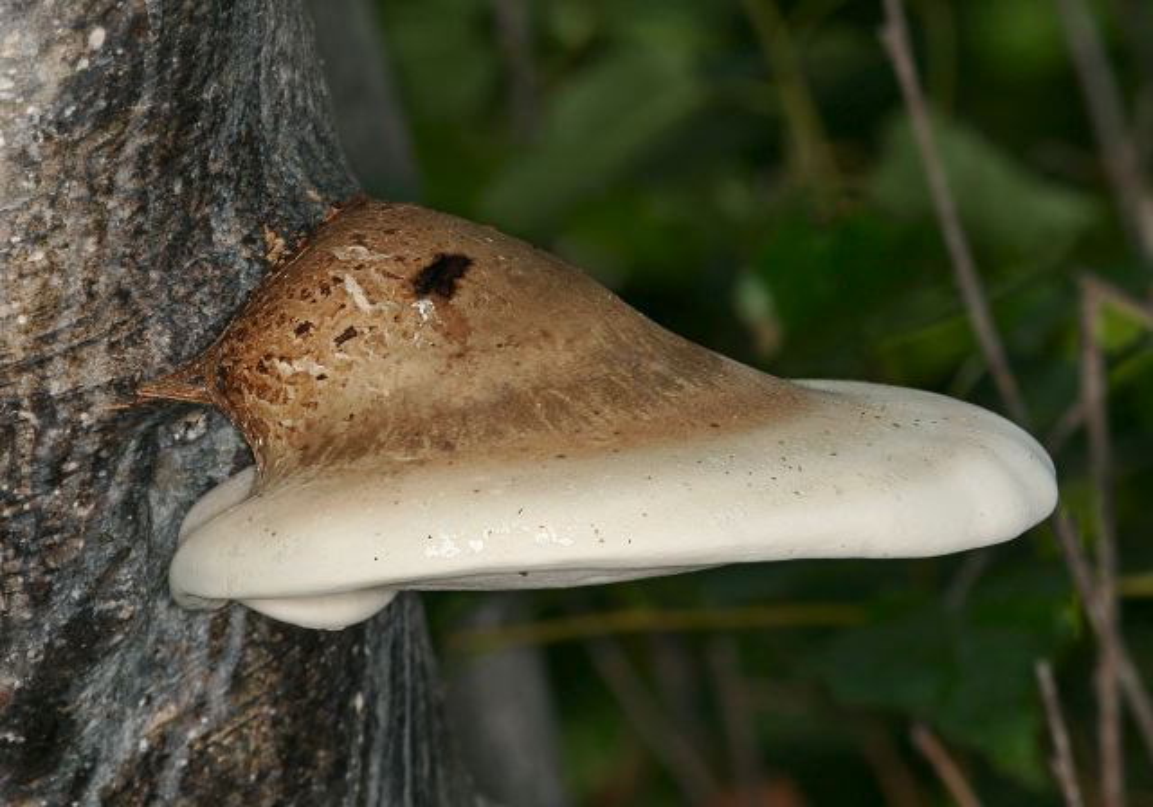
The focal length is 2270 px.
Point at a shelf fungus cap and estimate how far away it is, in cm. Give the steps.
Location: (544, 438)
Edge pixels: (148, 395), (1049, 474)
Apparent size = √((1049 - 148)² + (474 - 395)²) = 904 px
True size ≈ 14.0 cm
Depth = focal length · true size / apparent size = 2270 · 14.0 / 904 = 35.2 cm
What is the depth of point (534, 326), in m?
0.36
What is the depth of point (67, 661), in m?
0.36
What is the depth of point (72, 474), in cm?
35.7
